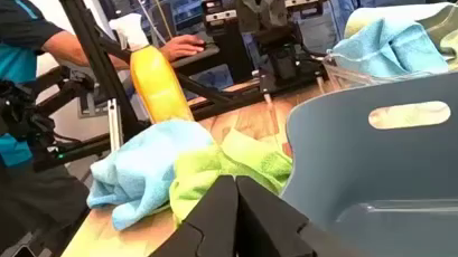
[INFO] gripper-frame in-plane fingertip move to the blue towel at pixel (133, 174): left: 106 millimetres and down: 176 millimetres
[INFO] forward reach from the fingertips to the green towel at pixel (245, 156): 290 millimetres
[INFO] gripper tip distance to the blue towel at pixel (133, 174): 398 millimetres
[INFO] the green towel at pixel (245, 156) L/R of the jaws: right
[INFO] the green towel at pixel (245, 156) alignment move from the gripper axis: right: 37 millimetres and down: 125 millimetres
